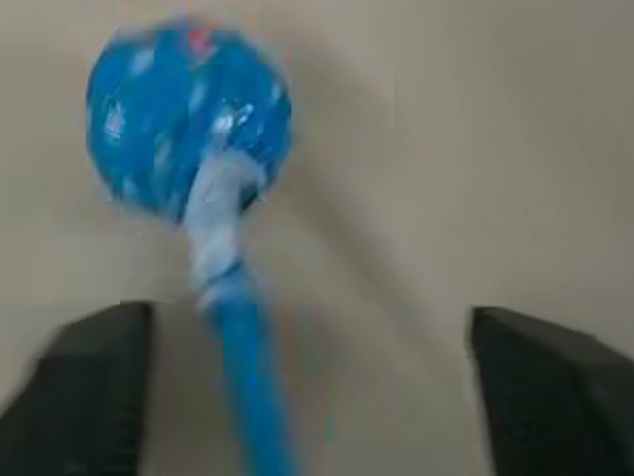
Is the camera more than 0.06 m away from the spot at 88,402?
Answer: yes
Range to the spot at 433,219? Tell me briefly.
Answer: The camera is separated from the spot at 433,219 by 0.122 m.
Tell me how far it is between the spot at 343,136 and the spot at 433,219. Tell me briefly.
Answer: The spot at 433,219 lies at a distance from the spot at 343,136 of about 0.018 m.
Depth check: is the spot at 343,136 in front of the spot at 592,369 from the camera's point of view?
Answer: no
